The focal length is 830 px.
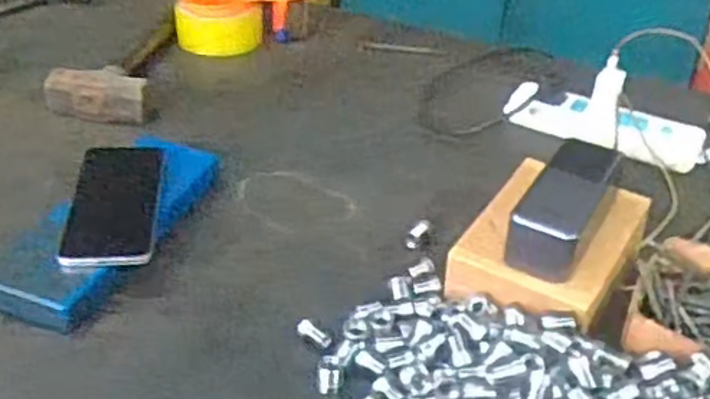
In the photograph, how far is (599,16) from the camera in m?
2.347

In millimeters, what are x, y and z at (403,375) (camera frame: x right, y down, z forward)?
(36, 128, 601)

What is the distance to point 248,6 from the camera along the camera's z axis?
3.572 feet

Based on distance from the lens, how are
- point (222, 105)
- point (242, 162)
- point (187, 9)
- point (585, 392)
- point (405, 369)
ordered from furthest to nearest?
1. point (187, 9)
2. point (222, 105)
3. point (242, 162)
4. point (405, 369)
5. point (585, 392)

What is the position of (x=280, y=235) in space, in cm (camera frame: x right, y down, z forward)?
(-7.0, 3.3, 76.5)

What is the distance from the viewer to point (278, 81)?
1.010 meters

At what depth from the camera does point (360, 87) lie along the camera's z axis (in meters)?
1.002

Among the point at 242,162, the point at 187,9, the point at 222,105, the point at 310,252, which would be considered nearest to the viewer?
the point at 310,252

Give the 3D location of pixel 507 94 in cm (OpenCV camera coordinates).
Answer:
(17.5, -12.1, 95.8)

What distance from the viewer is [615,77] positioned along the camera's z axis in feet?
2.911

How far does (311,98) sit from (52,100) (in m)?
0.292

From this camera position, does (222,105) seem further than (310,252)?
Yes

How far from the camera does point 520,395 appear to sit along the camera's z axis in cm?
55.8

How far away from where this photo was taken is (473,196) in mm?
802

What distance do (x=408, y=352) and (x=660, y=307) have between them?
20.3 cm

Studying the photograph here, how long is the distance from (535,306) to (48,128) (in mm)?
561

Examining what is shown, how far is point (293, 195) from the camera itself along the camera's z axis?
0.812m

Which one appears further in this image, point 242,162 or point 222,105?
point 222,105

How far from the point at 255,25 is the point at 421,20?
1.416 metres

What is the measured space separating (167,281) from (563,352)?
0.326 metres

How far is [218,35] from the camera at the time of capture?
3.516ft

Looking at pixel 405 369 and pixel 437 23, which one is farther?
pixel 437 23

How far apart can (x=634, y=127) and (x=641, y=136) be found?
0.044 feet
